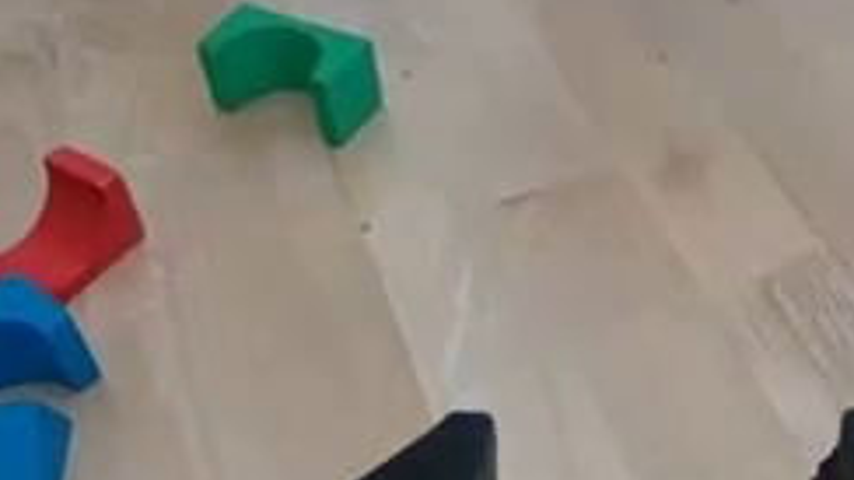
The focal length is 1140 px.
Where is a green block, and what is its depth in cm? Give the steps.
Position in the image: (271, 54)
Endpoints: (202, 47), (380, 101)
Span in pixels = √((380 − 202)² + (101 − 47)²) = 186 px
Physical span ≈ 6.8 cm
Depth = focal length × physical span / span in pixels = 1140 × 6.8 / 186 = 41.7 cm
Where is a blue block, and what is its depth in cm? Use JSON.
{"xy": [1, 443], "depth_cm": 30.9}
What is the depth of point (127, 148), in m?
0.424
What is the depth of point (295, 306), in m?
0.366
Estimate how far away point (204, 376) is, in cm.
34.8
